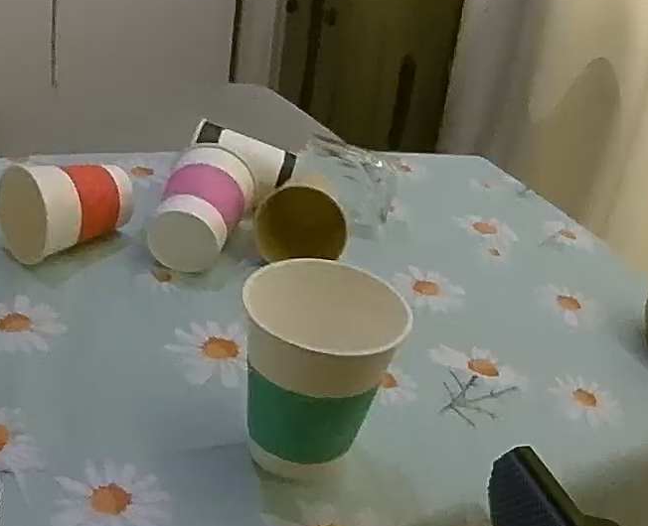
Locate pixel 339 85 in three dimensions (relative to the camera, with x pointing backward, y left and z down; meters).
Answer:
(-1.309, -0.039, -0.387)

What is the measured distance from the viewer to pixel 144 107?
1.651 meters

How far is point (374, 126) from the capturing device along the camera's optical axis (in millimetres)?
1384

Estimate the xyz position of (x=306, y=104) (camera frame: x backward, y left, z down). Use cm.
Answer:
(-140.5, 3.6, -36.9)

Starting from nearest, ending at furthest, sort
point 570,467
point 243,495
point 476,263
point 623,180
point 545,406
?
point 243,495
point 570,467
point 545,406
point 476,263
point 623,180

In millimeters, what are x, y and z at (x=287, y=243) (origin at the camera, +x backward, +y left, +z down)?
(-474, 28, -15)

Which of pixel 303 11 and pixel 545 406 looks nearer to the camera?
pixel 545 406

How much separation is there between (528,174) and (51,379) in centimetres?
109.0

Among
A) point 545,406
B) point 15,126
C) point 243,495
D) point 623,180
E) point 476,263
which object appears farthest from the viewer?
point 15,126

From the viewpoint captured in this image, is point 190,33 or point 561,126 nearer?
point 561,126

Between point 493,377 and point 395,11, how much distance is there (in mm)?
1074

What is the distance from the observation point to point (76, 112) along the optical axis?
156.8cm

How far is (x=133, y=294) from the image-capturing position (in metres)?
0.408

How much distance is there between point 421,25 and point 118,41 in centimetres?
80.5

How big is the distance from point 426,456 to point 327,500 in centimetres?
6.8

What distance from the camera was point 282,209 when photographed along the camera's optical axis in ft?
1.519

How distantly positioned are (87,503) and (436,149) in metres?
1.308

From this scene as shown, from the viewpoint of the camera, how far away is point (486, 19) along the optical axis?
4.078 ft

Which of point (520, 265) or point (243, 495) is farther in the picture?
point (520, 265)

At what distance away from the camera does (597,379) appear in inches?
16.11

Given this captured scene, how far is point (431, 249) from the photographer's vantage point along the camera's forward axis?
54.7 centimetres

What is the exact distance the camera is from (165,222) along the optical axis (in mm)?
423

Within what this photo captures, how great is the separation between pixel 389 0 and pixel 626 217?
26.23 inches
